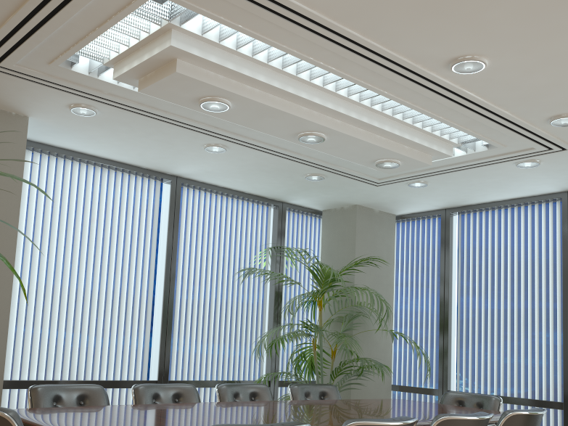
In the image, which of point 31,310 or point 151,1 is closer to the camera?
point 151,1

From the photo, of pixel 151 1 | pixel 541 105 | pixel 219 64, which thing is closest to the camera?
pixel 151 1

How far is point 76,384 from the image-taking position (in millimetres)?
4675

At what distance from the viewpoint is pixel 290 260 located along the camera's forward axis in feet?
27.6

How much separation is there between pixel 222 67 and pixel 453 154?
9.18ft

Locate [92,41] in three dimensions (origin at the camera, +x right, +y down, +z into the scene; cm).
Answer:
(-118, -106, 399)

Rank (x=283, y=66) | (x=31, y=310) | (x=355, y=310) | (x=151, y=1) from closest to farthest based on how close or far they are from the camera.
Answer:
1. (x=151, y=1)
2. (x=283, y=66)
3. (x=31, y=310)
4. (x=355, y=310)

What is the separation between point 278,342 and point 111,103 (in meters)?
3.45

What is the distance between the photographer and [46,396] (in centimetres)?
439

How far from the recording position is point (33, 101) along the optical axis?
16.6 feet

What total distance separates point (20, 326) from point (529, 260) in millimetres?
5532

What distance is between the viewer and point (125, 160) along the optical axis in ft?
21.7

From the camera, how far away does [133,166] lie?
680cm

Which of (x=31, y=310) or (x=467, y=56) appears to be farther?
(x=31, y=310)

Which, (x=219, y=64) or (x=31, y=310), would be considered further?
(x=31, y=310)

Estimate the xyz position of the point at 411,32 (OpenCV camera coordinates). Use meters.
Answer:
(0.72, -1.02, 3.79)

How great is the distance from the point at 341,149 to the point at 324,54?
1.40m

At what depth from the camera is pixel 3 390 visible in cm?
567

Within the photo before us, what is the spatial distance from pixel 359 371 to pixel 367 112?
3.50m

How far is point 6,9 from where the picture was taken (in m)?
3.65

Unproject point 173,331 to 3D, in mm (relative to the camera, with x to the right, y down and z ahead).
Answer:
(-1226, 1314, 6988)

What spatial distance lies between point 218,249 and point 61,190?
2.04m

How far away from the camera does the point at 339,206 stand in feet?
27.5
